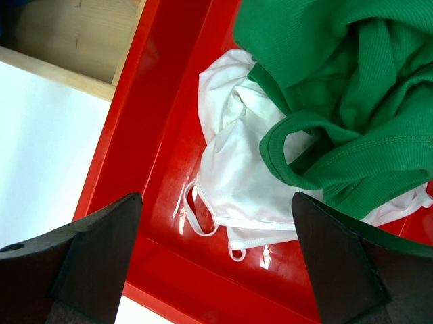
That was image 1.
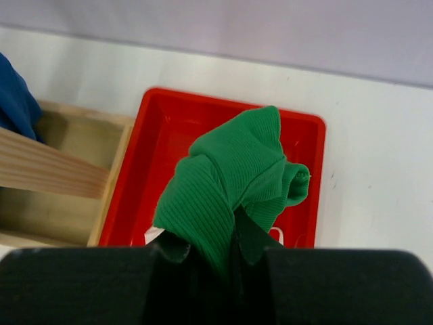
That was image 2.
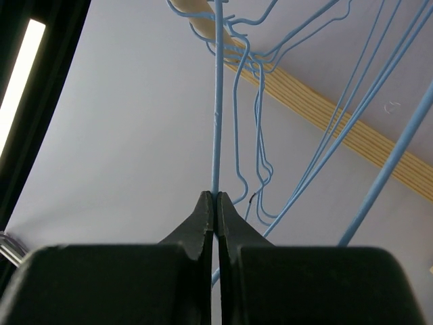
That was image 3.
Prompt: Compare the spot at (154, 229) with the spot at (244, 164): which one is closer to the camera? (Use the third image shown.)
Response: The spot at (244, 164).

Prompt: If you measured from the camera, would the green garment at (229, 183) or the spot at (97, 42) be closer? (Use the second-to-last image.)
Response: The green garment at (229, 183).

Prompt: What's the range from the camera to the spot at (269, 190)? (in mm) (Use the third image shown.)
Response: About 539 millimetres.

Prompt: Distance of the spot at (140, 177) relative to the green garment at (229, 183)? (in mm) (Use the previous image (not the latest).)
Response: About 354 millimetres.

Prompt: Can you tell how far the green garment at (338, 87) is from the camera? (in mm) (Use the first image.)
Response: About 220 millimetres.

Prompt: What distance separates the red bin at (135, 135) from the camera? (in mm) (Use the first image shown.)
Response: About 252 millimetres.

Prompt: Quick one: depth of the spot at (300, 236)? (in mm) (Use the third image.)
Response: About 537 millimetres.

